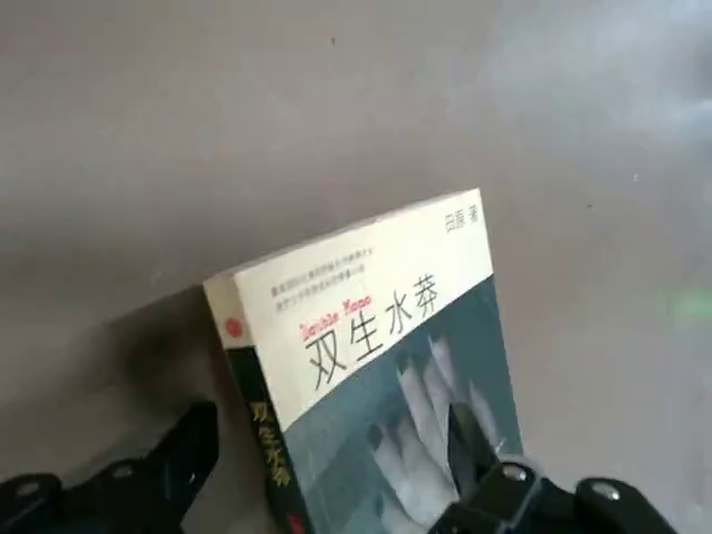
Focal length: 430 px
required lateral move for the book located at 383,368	right
